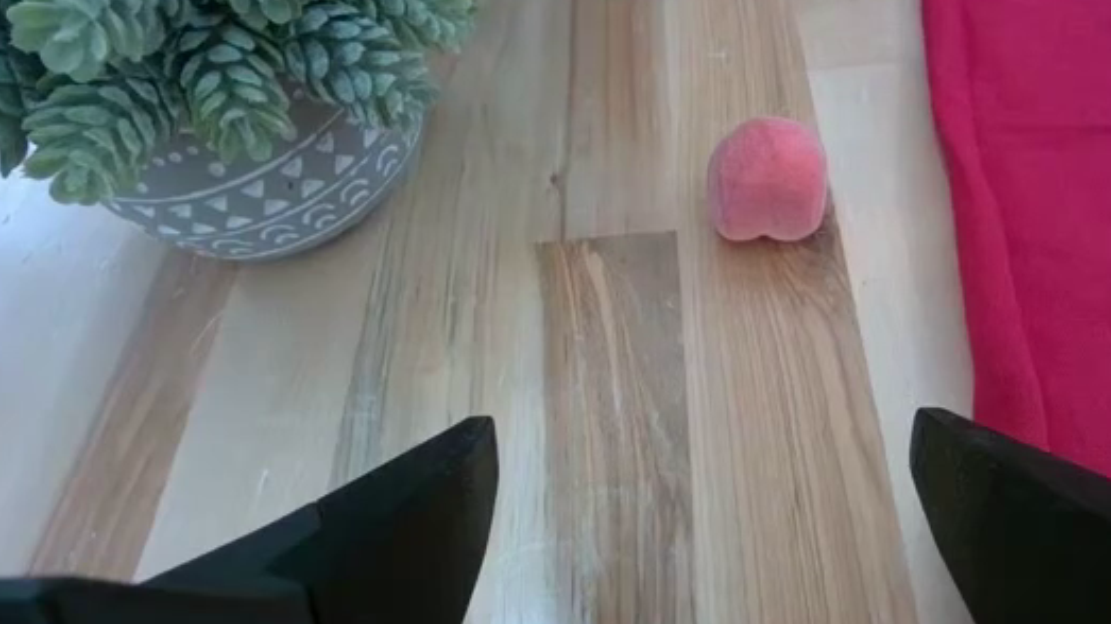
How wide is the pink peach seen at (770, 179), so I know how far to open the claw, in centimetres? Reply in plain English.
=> I'd say 3.0 cm.
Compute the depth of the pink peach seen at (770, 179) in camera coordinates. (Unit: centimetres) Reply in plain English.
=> 17.1 cm or so.
